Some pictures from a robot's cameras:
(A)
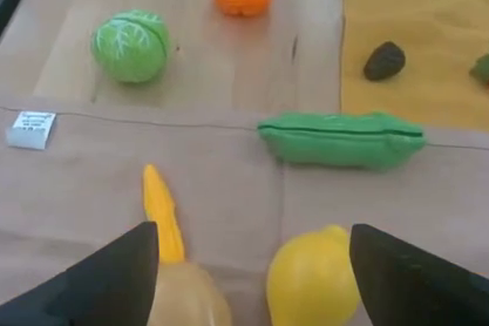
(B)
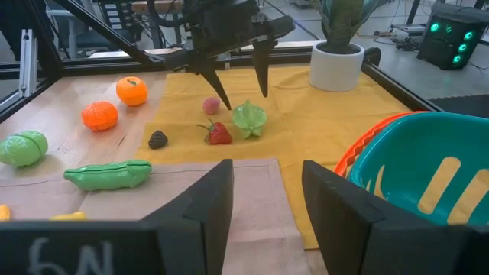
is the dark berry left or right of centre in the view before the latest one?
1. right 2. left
1
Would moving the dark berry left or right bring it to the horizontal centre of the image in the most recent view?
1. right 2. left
1
